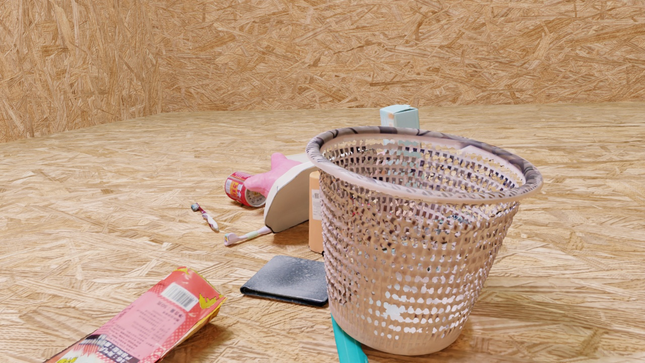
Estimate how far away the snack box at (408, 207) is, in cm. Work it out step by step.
Opposite edges: (380, 205), (440, 216)
Physical size across the view ≈ 11.4 cm
Size in pixels = sqrt((440 - 380)^2 + (216 - 205)^2) = 61 px
Focal length ≈ 460 px
Distance = focal length * physical size / size in pixels = 460 * 11.4 / 61 = 86.0 cm
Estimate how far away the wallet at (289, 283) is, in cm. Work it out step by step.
Opposite edges: (240, 287), (327, 302)
Physical size across the view ≈ 12.0 cm
Size in pixels = sqrt((327 - 240)^2 + (302 - 287)^2) = 88 px
Distance = focal length * physical size / size in pixels = 460 * 12.0 / 88 = 62.7 cm
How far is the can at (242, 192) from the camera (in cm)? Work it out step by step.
Opposite edges: (227, 195), (264, 196)
Physical size across the view ≈ 7.9 cm
Size in pixels = sqrt((264 - 227)^2 + (196 - 195)^2) = 37 px
Distance = focal length * physical size / size in pixels = 460 * 7.9 / 37 = 98.2 cm
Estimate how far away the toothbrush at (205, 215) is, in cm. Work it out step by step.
Opposite edges: (192, 204), (219, 231)
Physical size across the view ≈ 7.6 cm
Size in pixels = sqrt((219 - 192)^2 + (231 - 204)^2) = 38 px
Distance = focal length * physical size / size in pixels = 460 * 7.6 / 38 = 92.0 cm
